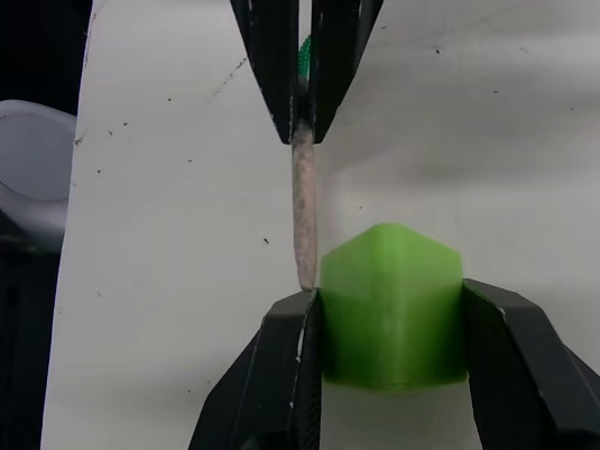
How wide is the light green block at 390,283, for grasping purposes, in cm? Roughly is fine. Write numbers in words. Three centimetres.
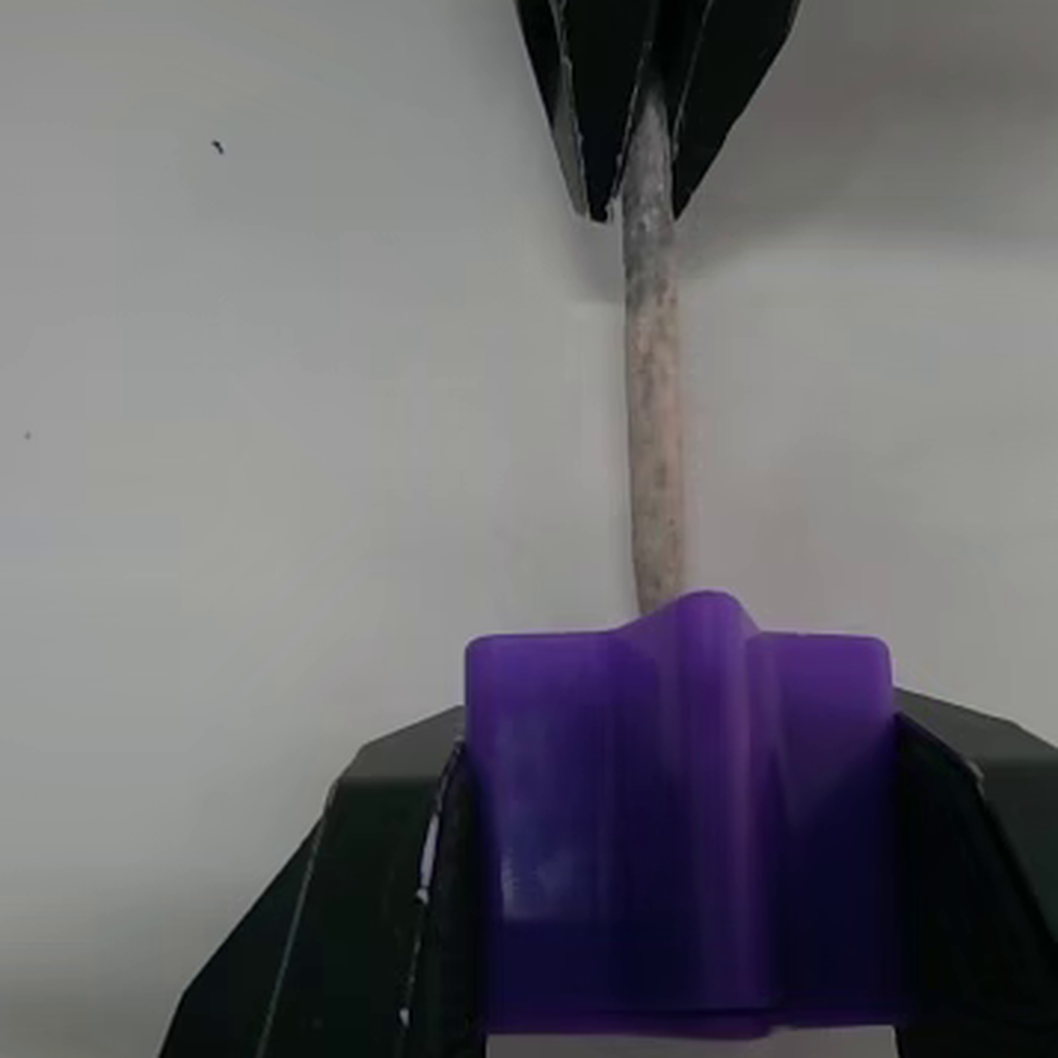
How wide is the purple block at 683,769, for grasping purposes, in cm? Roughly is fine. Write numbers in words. Three centimetres.
